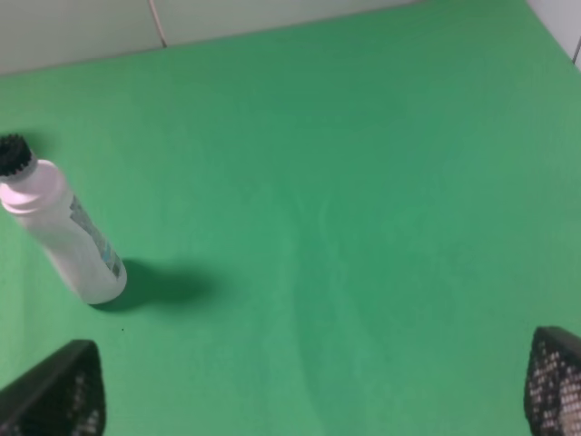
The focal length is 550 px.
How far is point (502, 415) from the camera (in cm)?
35.7
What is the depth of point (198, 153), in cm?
53.6
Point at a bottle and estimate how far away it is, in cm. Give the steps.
Location: (63, 228)
Edges: (33, 237), (78, 200)
Span in pixels = √((78 - 33)² + (237 - 200)²) = 58 px
True span ≈ 3.6 cm
Depth = focal length × true span / span in pixels = 550 × 3.6 / 58 = 34.1 cm
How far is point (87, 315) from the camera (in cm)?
43.0
